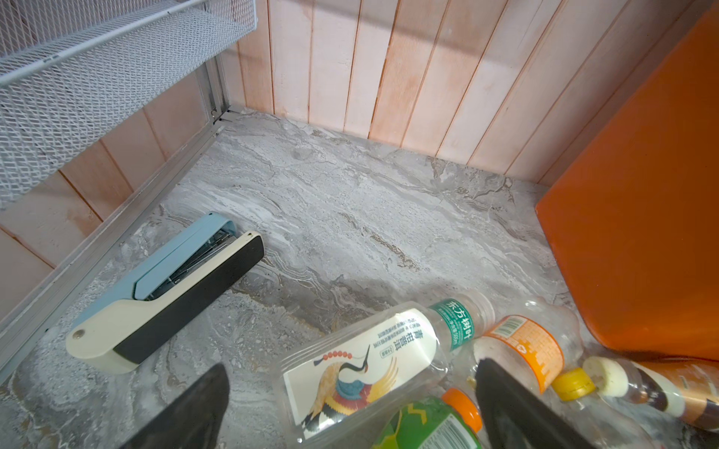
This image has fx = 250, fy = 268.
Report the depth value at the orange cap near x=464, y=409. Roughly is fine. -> 19 centimeters
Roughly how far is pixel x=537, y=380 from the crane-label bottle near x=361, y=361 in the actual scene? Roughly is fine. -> 14 centimeters
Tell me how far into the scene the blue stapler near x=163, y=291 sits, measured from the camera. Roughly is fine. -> 21 centimeters
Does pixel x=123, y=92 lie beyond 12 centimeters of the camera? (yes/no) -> yes
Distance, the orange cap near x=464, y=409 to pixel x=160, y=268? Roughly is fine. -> 27 centimeters
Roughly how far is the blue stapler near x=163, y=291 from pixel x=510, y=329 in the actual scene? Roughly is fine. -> 30 centimeters
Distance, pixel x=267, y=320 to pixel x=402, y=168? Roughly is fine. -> 30 centimeters
